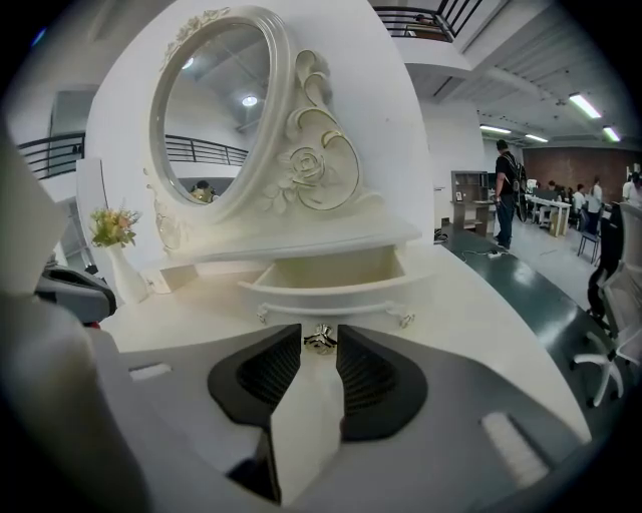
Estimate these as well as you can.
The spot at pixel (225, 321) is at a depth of 20.4 cm.
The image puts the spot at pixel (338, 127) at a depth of 21.0 cm.
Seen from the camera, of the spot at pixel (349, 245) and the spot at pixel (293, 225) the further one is the spot at pixel (293, 225).
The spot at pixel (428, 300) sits 15.6 cm from the camera.
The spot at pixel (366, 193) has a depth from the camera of 24.8 cm.
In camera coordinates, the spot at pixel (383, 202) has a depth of 25.3 cm.
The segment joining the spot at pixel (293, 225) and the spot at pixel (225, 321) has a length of 20.8 cm.
